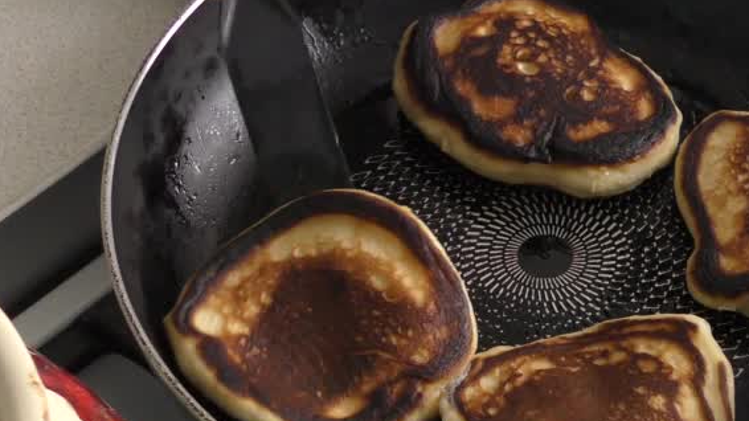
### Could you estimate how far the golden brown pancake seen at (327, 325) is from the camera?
55.1 centimetres.

